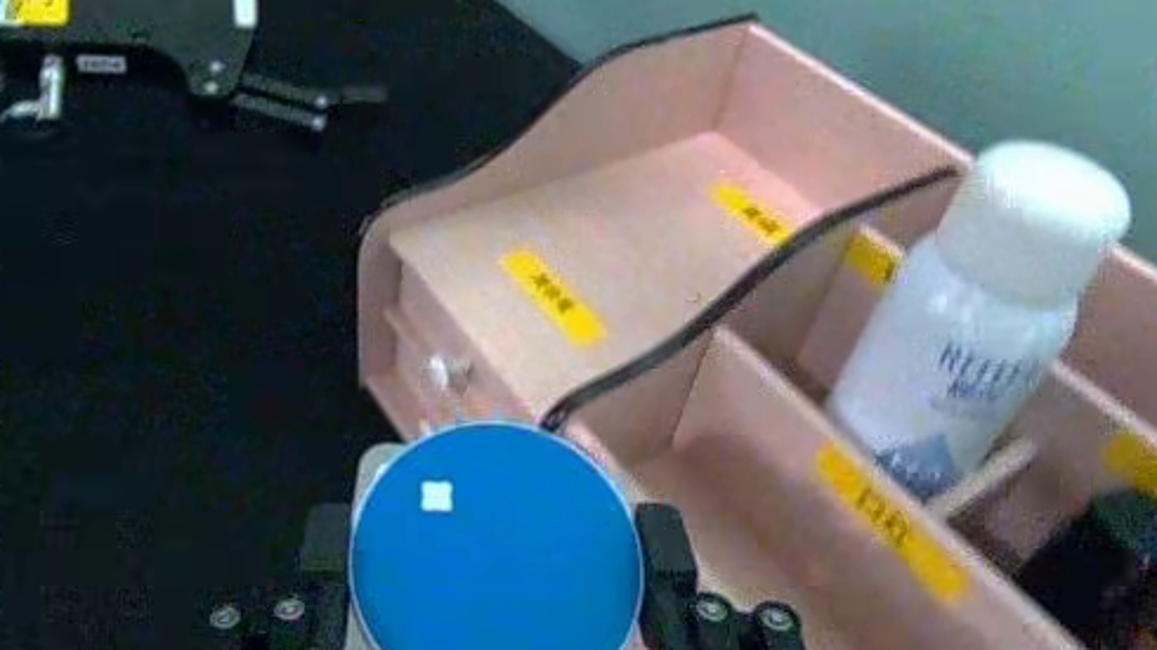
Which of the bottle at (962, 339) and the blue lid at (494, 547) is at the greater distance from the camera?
bottle
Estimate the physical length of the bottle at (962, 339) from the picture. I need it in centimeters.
9.7
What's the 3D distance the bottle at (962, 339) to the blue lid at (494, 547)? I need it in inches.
5.9
